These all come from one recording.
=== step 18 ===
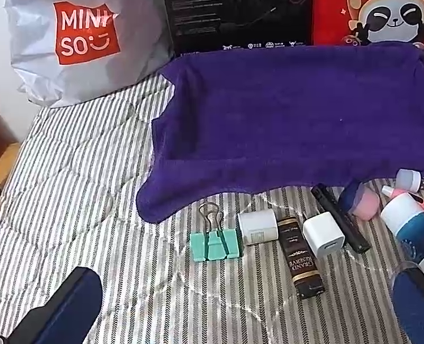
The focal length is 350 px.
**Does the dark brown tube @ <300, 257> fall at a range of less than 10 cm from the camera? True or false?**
False.

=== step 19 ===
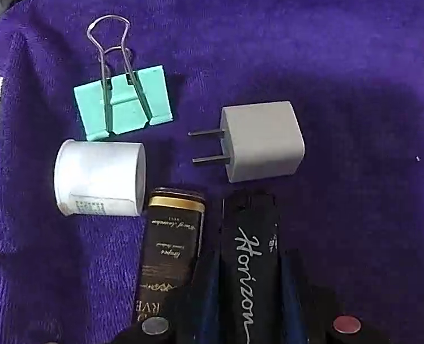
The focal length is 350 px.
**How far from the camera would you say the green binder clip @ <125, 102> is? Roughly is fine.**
Close to 15 cm.

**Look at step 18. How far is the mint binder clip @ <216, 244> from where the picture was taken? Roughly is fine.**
30 cm from the camera.

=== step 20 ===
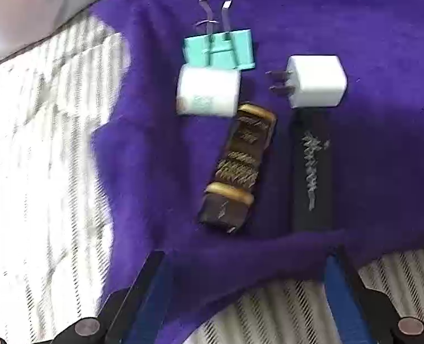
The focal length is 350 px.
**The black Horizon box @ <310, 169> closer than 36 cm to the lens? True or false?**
True.

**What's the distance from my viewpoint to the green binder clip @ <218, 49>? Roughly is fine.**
I'd say 21 cm.

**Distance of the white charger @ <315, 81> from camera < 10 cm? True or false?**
False.

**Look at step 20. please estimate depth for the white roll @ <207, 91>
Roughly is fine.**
About 18 cm from the camera.

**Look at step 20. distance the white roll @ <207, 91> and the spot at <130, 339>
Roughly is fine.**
Looks like 14 cm.

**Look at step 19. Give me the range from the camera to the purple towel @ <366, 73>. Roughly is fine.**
Estimated at 18 cm.

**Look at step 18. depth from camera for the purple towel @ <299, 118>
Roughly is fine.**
I'd estimate 40 cm.

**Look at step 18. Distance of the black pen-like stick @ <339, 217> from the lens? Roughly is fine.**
It's about 29 cm away.

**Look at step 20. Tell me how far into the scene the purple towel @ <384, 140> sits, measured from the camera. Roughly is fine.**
The camera is 20 cm from the purple towel @ <384, 140>.

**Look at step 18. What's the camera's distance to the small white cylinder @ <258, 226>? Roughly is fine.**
Roughly 29 cm from the viewpoint.

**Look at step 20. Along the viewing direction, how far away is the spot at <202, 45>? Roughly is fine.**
Somewhere near 21 cm.

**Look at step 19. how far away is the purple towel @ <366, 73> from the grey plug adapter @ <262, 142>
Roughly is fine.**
Around 10 cm.

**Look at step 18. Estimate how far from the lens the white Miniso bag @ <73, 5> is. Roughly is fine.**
I'd estimate 37 cm.

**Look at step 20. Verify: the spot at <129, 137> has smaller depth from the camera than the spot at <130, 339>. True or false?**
False.

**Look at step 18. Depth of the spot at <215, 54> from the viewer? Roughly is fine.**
It's 46 cm away.

